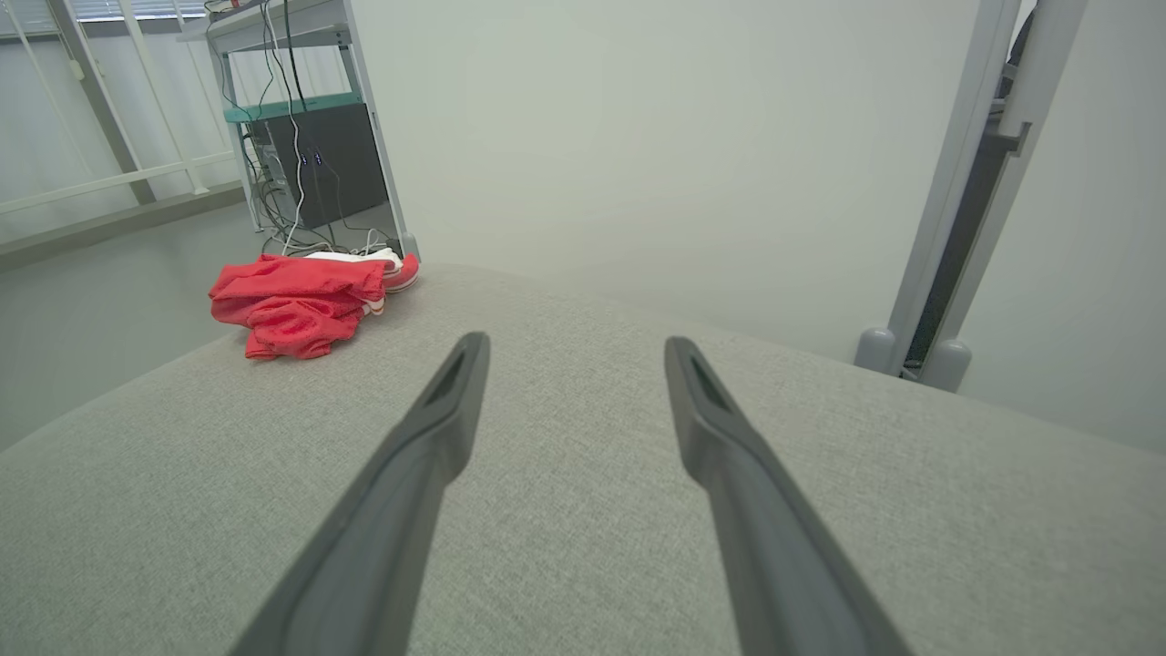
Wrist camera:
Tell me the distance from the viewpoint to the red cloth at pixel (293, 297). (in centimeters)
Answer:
38.5cm
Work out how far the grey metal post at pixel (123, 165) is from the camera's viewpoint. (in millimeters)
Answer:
2391mm
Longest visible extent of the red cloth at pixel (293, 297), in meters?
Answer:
0.137m
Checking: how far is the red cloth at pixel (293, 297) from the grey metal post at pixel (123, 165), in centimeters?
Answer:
318.7cm
